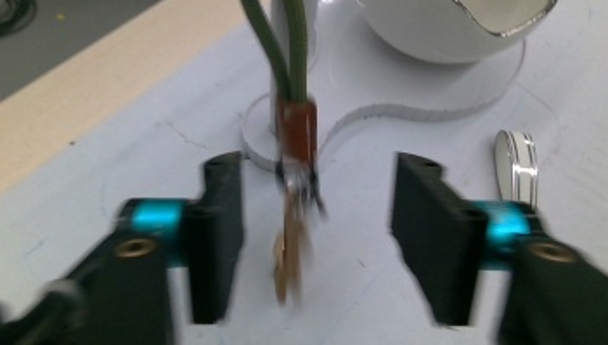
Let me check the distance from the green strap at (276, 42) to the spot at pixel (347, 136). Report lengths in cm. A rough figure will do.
That's roughly 12 centimeters.

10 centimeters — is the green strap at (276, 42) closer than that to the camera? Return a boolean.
False

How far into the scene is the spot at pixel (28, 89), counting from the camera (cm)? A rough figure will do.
It's 29 centimeters away.

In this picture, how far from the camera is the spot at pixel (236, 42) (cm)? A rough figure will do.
29 centimeters from the camera.

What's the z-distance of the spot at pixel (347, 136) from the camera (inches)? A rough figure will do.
Roughly 11 inches.

